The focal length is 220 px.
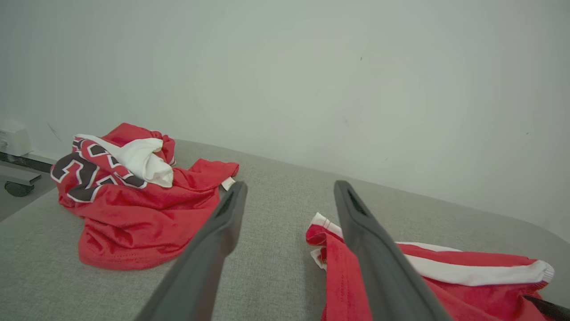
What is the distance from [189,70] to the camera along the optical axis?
573 millimetres

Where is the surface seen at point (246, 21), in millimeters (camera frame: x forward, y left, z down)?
(525, 97, -365)

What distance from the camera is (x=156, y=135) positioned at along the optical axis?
1.088 feet

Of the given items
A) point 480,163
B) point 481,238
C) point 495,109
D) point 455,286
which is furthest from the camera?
point 480,163

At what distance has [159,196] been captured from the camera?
22.6cm

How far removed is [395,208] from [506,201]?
0.667 meters

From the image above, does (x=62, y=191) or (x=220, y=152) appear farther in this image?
(x=220, y=152)

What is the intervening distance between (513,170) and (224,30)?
3.156 feet

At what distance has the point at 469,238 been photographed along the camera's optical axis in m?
0.352

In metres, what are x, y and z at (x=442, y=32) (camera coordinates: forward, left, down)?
(0.531, -0.395, -0.348)

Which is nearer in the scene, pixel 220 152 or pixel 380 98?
pixel 220 152

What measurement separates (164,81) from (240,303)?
61.0cm

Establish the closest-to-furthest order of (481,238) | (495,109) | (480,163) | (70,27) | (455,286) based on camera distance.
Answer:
(455,286) < (481,238) < (70,27) < (495,109) < (480,163)

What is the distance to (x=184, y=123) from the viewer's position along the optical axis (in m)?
0.634

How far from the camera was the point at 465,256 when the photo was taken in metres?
0.265

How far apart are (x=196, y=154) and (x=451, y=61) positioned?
0.672 metres

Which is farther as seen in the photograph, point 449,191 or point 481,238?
point 449,191

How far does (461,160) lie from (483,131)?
3.95 inches

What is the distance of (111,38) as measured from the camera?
1.771ft

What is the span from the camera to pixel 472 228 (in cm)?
39.4

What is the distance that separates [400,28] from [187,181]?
1.988 ft

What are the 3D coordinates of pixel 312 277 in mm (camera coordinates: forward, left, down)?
(220, -27, 109)

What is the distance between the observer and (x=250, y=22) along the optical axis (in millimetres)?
526
